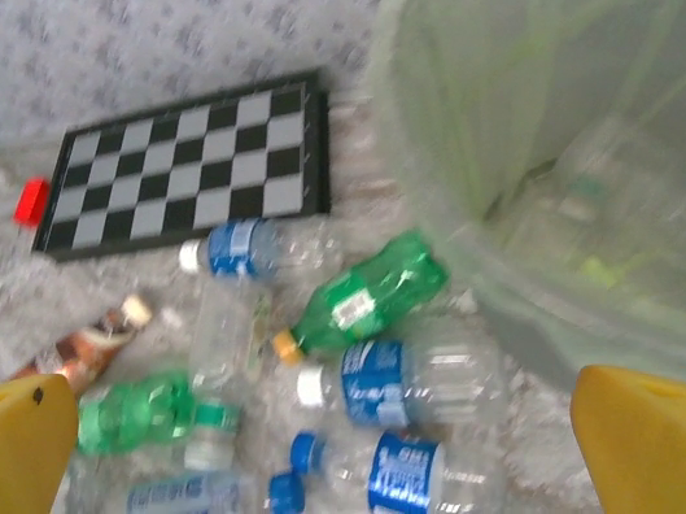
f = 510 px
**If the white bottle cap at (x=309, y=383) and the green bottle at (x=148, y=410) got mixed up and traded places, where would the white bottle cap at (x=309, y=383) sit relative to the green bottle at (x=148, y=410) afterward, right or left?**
left

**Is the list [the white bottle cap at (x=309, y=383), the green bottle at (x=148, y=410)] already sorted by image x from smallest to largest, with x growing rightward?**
no

